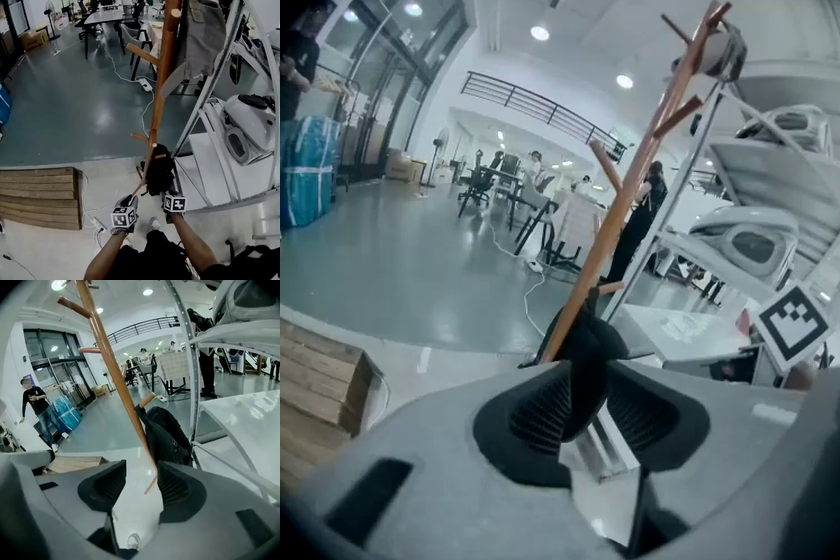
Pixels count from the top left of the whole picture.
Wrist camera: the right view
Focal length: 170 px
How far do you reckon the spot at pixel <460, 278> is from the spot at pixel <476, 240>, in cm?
Just about 73.5cm.
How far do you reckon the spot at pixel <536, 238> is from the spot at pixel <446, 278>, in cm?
Just about 154.6cm.
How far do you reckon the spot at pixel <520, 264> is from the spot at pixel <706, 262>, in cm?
Just about 148.5cm.
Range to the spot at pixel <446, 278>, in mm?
About 1102mm.
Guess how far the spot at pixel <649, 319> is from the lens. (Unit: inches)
Approximately 26.8in.
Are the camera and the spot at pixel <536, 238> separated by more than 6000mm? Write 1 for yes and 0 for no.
0
